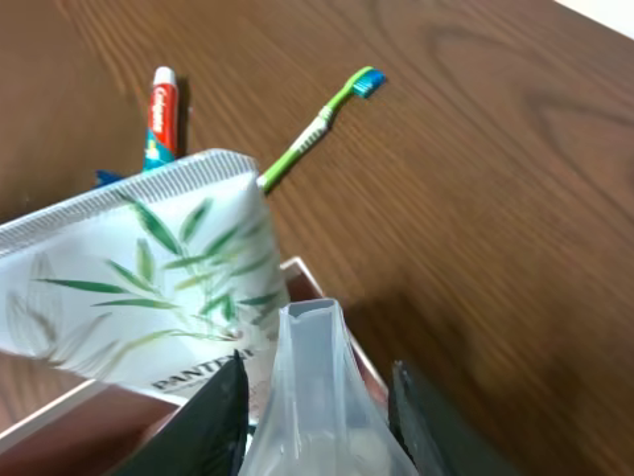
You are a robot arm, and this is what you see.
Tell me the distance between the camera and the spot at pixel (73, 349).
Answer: Its depth is about 10.0 cm.
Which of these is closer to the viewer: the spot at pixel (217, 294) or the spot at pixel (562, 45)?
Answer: The spot at pixel (217, 294) is nearer.
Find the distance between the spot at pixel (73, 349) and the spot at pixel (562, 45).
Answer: About 40.3 cm, straight-line.
